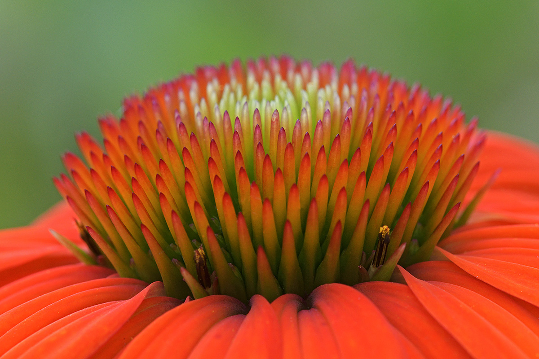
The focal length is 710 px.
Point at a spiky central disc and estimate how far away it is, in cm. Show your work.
Location: (271, 180)
Endpoints: (64, 196), (475, 160)
Span in the image = √((475 - 64)² + (196 - 160)²) = 413 px
True span ≈ 3.4 cm
Depth = focal length × true span / span in the image = 710 × 3.4 / 413 = 5.8 cm
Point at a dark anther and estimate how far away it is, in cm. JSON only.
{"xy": [382, 246], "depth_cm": 5.4}
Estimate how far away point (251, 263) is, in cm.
5.4
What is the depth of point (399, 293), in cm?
5.0
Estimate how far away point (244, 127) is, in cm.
6.0
